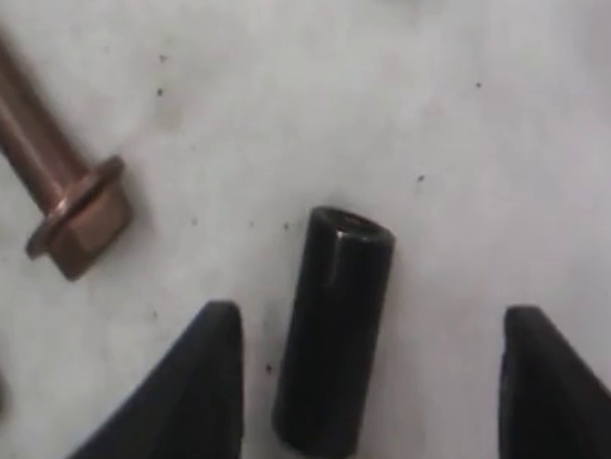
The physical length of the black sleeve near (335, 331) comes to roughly 0.04 m.
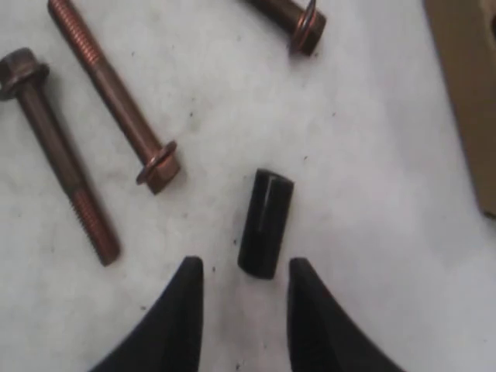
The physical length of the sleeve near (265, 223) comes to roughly 0.04 m.
